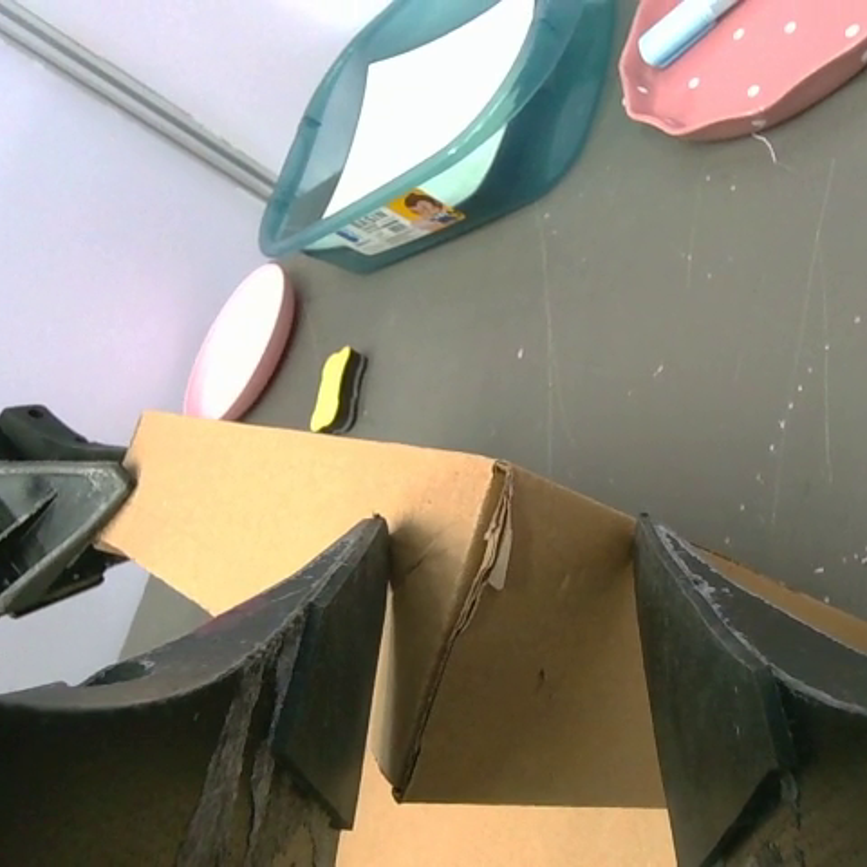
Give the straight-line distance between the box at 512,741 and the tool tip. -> Looks like 4.0 cm.
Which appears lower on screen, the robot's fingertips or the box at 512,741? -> The box at 512,741 is lower in the photo.
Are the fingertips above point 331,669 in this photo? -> Yes.
